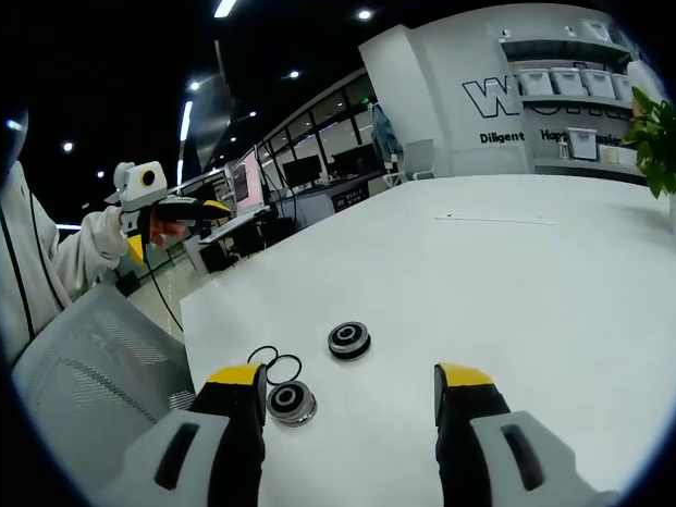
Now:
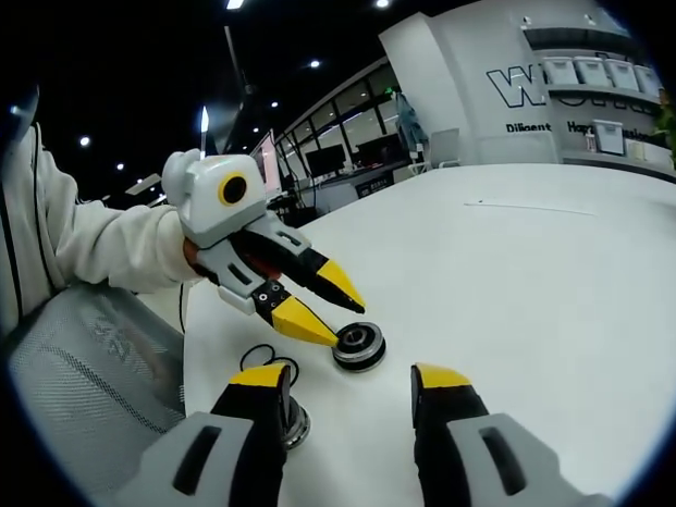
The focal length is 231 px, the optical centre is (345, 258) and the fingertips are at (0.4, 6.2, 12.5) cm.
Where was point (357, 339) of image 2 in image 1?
[348, 335]
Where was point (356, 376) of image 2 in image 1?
[349, 363]
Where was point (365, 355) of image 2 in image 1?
[354, 347]
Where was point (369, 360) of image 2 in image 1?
[358, 351]
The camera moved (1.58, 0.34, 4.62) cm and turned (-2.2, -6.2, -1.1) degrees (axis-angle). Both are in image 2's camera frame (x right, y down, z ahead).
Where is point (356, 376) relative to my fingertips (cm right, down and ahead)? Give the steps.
In image 1: (349, 363)
Lens distortion: small
With the camera's turn undone = (349, 363) rotated by (2.2, 6.2, 1.1) degrees = (372, 353)
Shift in y = 353 - 376 = -23 px
Pixels from centre = 353 - 258 = 95 px
Depth = (focal length × move down - pixels from centre × move ahead) / shift = (231 × 0.34 - 95 × 4.62) / (-23) = (78.54 - 438.9) / (-23) = -360.36 / (-23) = 15.7 cm
Right of the camera ≈ 0.9 cm
Down from the camera ≈ 8.8 cm
From the fingertips = (right, down, depth) - fingertips = (0.9, 8.8, 15.7) - (0.4, 6.2, 12.5) = (0.5, 2.6, 3.2) cm
If I closed now, would that point be between the fingertips? no
